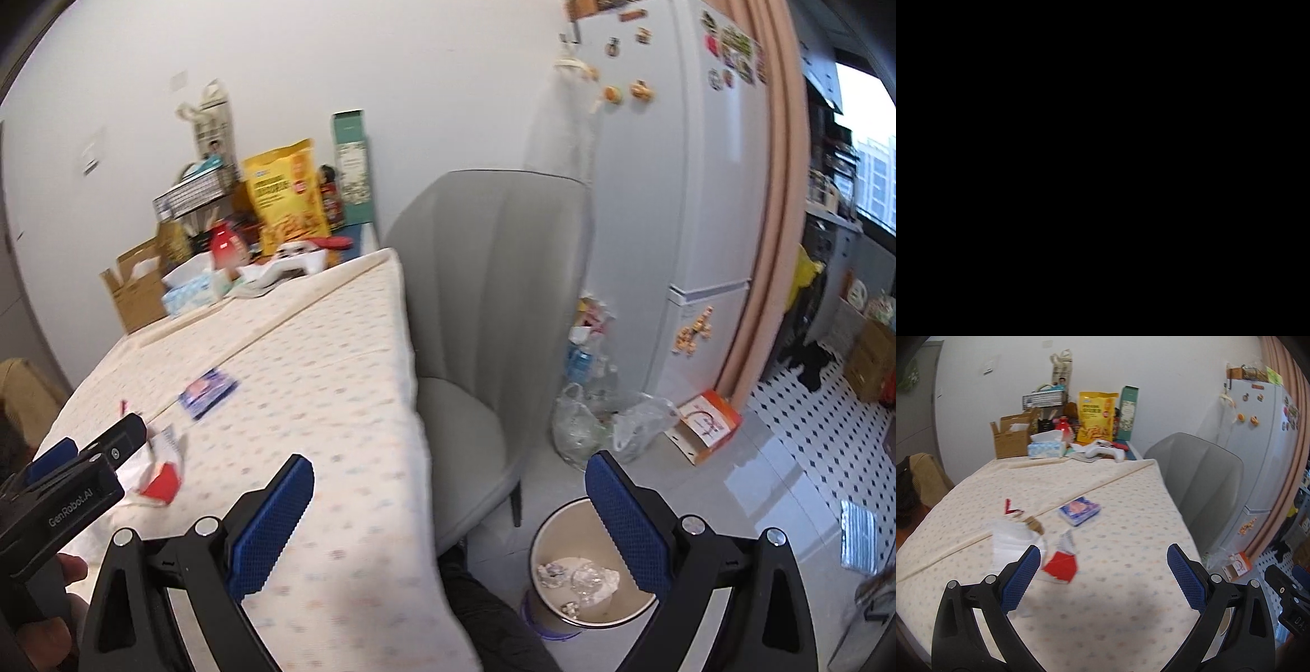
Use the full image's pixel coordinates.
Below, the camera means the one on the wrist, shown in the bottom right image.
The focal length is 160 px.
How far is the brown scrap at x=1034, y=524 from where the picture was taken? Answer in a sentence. The distance between the lens and the brown scrap at x=1034, y=524 is 25.5cm.
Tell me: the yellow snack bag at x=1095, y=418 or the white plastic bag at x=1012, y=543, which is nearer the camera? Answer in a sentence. Of the white plastic bag at x=1012, y=543 and the yellow snack bag at x=1095, y=418, the one nearer the lens is the white plastic bag.
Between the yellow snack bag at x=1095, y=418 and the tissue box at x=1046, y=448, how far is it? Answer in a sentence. Measured in 3D, the distance from the tissue box at x=1046, y=448 to the yellow snack bag at x=1095, y=418 is 34.7cm.
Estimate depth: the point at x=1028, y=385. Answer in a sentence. Looking through the camera, the point at x=1028, y=385 is about 76.3cm away.
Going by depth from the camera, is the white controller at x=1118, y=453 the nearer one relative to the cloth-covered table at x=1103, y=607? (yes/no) No.
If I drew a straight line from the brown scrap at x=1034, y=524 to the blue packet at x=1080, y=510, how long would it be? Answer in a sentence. The estimated distance from the blue packet at x=1080, y=510 to the brown scrap at x=1034, y=524 is 9.3cm.
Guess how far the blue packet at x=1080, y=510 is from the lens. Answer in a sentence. The distance from the camera to the blue packet at x=1080, y=510 is 30.7cm.
